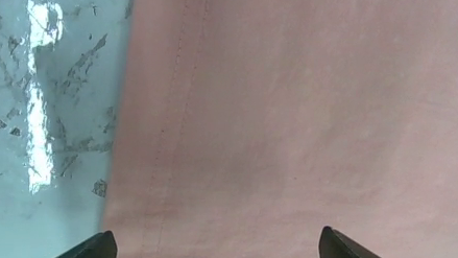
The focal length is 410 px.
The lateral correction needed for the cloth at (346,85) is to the right.
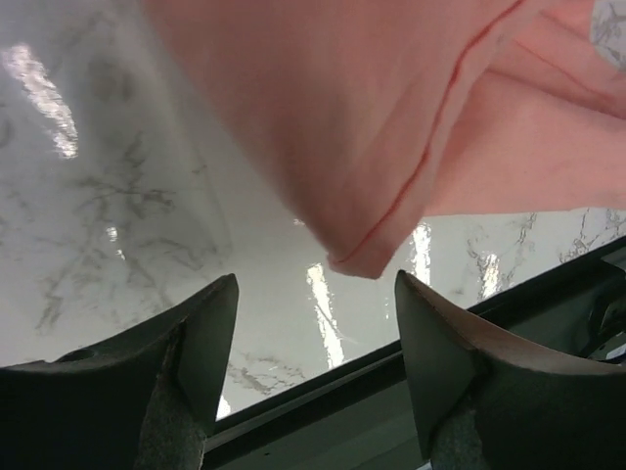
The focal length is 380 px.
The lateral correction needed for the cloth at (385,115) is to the right.
